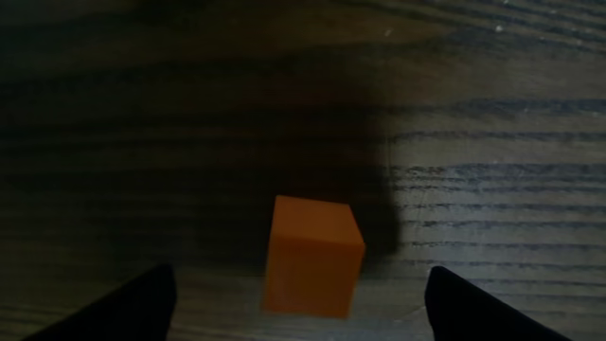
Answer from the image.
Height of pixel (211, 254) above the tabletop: 0 mm
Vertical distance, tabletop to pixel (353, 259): 26 mm
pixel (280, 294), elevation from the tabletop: 26 mm
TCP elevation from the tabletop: 17 mm
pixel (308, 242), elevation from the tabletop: 26 mm
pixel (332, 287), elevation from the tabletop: 26 mm
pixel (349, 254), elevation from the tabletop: 26 mm
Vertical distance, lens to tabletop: 99 mm
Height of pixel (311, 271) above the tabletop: 26 mm
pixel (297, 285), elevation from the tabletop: 26 mm
